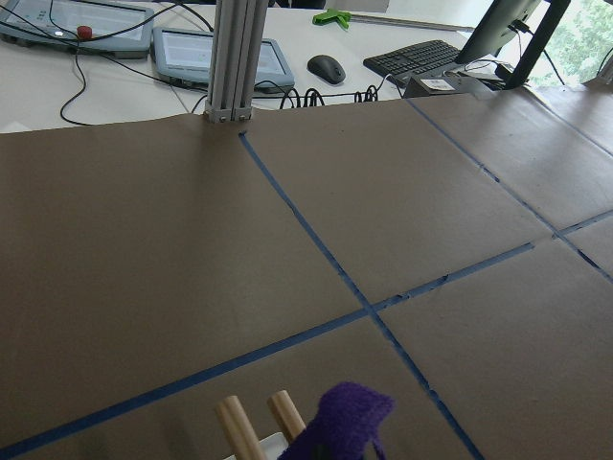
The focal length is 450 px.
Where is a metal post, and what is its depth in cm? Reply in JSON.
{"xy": [239, 18], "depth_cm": 58.1}
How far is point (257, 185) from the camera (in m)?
0.61
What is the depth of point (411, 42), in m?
1.47
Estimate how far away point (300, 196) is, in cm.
61.3
